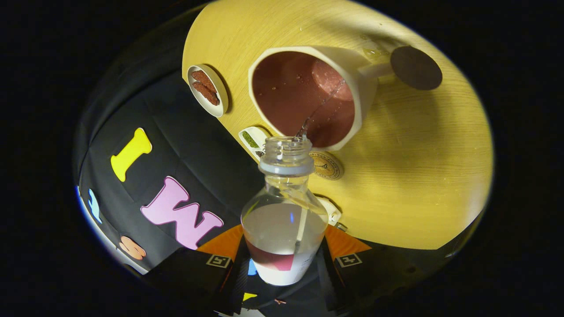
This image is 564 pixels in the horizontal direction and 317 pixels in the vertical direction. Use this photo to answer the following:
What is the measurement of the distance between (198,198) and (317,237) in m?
0.61

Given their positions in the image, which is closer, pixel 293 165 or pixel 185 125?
pixel 293 165

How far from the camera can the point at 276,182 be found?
8.3 cm

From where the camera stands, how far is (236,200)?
60.8cm

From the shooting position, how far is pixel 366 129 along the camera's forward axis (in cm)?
18.3

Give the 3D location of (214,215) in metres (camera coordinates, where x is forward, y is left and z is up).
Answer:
(0.553, 0.323, -0.266)

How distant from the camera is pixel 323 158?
293 mm

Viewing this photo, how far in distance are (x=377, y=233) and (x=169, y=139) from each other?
992 millimetres

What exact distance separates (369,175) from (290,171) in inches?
9.20

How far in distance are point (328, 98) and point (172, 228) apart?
781 millimetres

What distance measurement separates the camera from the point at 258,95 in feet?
0.35

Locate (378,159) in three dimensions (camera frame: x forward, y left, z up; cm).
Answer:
(20.7, -15.4, 0.9)

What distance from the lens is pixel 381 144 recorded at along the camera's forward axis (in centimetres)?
18.3

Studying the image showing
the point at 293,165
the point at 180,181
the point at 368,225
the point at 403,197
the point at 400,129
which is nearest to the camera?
the point at 293,165

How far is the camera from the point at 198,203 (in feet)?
1.73

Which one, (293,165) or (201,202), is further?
(201,202)

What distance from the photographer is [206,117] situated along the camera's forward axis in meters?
0.57

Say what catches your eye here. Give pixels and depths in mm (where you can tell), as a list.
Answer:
- bottle (284, 220): 78 mm
- cup (308, 97)
